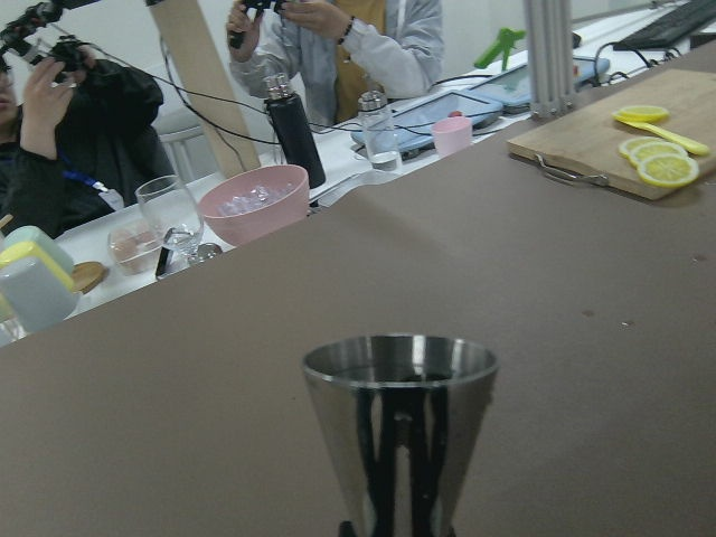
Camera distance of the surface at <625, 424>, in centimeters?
34 centimeters
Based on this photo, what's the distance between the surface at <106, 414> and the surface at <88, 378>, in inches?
3 inches
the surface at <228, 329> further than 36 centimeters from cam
yes
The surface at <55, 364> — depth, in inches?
22 inches
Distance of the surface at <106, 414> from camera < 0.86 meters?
yes
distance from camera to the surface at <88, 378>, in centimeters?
53 centimeters
